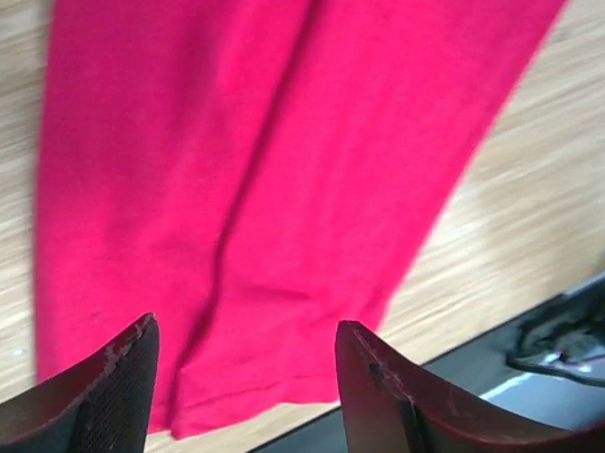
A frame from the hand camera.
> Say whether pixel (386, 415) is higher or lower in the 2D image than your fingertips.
lower
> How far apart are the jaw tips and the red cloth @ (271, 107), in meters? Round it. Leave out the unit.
0.09
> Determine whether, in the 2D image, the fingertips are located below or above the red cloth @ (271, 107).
below
